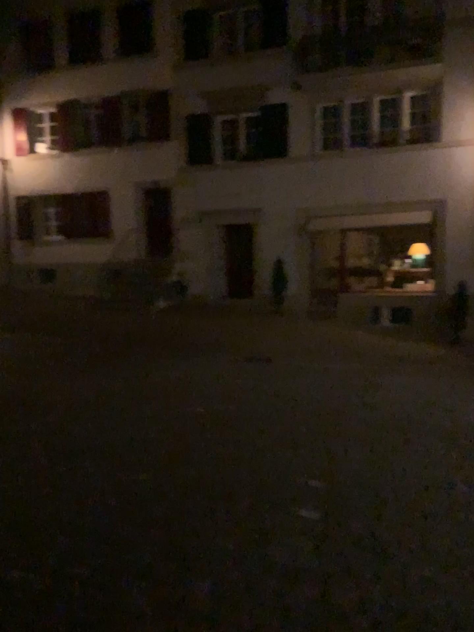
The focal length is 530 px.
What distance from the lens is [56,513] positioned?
317 centimetres

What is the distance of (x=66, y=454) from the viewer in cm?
403

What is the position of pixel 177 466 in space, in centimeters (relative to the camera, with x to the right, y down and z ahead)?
(-43, 117, 397)

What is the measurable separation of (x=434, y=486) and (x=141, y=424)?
250 centimetres

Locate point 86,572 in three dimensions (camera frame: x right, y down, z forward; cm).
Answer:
(-73, 129, 261)

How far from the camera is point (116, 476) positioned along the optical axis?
3717mm

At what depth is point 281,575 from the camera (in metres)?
2.66

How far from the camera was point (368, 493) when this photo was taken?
3672 millimetres

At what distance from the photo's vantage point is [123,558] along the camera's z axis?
274 cm

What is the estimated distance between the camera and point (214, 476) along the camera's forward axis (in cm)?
383

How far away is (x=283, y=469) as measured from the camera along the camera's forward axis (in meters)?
4.03

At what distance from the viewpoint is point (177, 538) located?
296 centimetres

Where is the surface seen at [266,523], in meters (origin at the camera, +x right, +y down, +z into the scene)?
(0.18, 1.28, 3.18)

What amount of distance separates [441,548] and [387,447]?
5.27 feet
